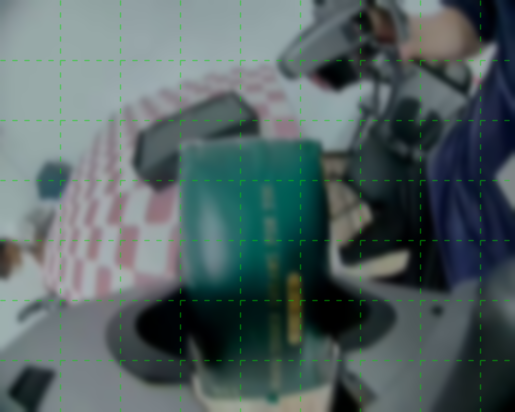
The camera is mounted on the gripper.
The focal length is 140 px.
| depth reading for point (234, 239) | 86 millimetres |
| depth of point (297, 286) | 86 millimetres |
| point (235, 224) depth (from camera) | 87 millimetres |
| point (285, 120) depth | 331 millimetres |
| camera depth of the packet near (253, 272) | 86 millimetres |
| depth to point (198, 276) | 86 millimetres |
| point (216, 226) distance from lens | 87 millimetres |
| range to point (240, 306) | 85 millimetres |
